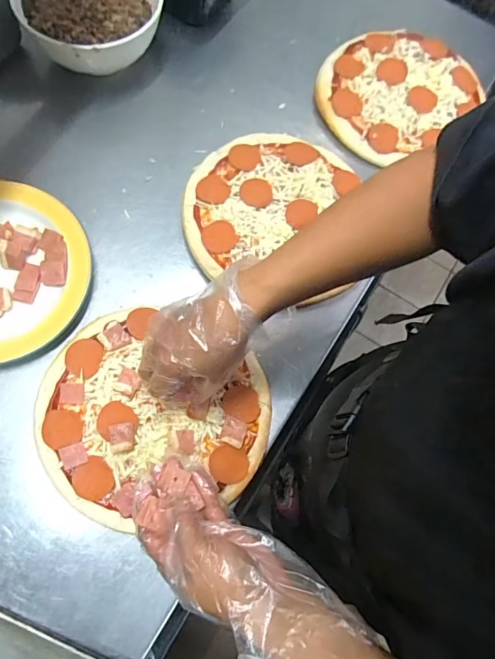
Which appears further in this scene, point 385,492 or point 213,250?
point 213,250

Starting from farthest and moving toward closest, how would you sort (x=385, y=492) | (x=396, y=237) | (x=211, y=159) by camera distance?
(x=211, y=159) → (x=396, y=237) → (x=385, y=492)

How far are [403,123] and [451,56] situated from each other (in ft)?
0.538

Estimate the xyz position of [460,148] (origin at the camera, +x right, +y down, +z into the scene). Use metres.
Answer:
(0.160, -0.137, 0.354)

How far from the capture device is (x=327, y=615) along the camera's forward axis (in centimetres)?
29.7

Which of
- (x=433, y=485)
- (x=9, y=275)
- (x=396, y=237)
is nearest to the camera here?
(x=433, y=485)

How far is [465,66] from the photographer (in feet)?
2.422

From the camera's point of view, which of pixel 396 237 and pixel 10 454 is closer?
pixel 396 237

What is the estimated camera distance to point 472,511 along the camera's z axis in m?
0.225

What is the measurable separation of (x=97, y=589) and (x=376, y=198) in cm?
46.9

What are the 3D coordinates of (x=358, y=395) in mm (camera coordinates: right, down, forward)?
(92, 58, 364)

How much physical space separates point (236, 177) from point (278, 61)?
26.2 centimetres

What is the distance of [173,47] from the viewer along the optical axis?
0.684 m

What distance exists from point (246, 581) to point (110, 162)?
21.58 inches

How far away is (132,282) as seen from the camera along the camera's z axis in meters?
0.537

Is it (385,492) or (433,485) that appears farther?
(385,492)

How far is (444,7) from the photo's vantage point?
2.754 feet

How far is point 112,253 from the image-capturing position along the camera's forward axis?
54.7 centimetres

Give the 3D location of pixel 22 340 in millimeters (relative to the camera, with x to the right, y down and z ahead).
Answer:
(-271, 14, 476)

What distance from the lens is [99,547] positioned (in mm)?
425

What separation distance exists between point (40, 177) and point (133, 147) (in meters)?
0.137

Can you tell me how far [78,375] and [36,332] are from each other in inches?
3.14

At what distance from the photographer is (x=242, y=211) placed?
0.572 meters
